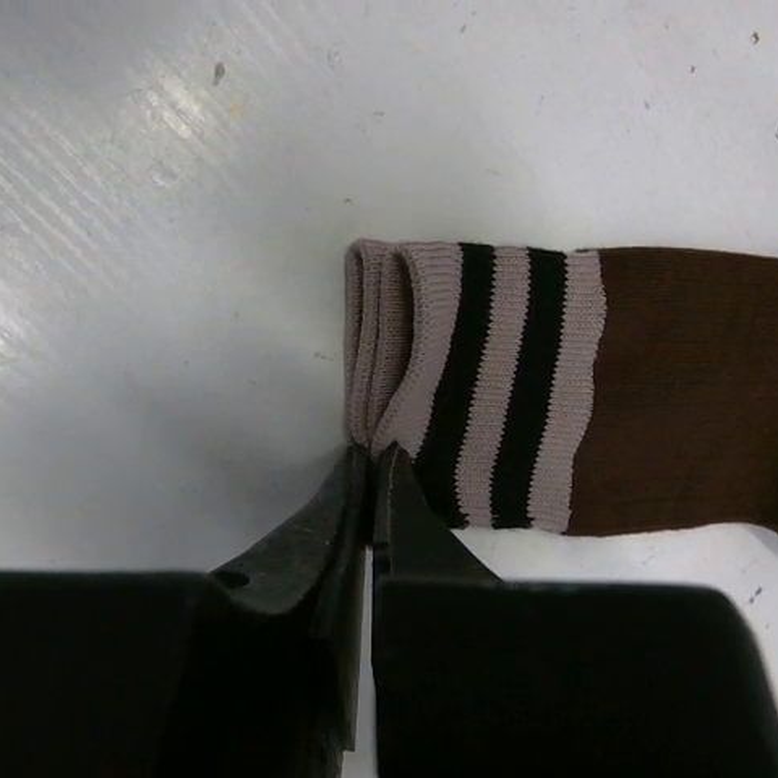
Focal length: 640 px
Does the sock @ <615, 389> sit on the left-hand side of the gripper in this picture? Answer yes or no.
No.
